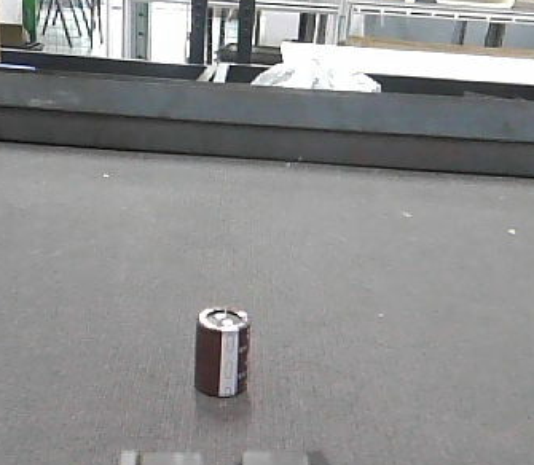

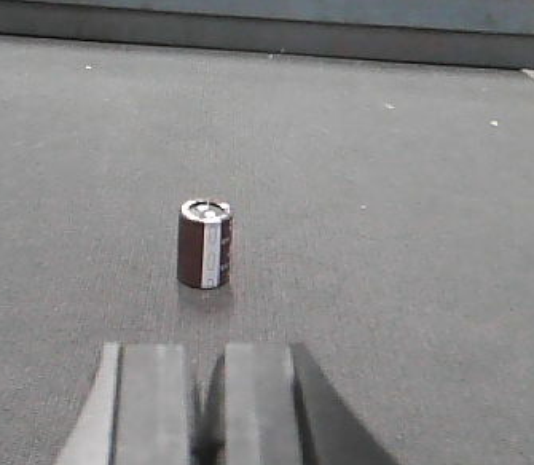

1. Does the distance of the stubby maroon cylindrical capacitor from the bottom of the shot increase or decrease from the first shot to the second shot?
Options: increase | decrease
increase
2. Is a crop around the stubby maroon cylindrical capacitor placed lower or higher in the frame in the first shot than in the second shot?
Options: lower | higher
lower
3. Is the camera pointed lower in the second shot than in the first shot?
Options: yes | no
yes
